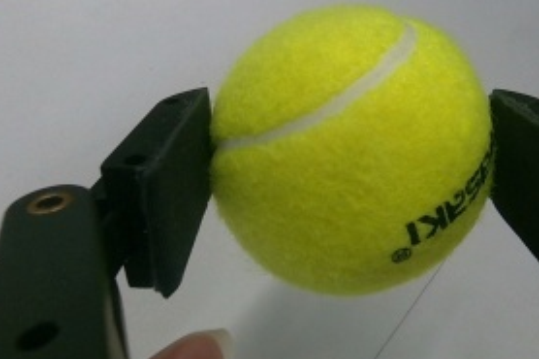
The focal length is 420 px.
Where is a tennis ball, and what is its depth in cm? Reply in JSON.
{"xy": [351, 165], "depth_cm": 6.7}
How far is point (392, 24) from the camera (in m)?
0.08
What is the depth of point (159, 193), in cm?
7.2
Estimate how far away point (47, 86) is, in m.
0.22
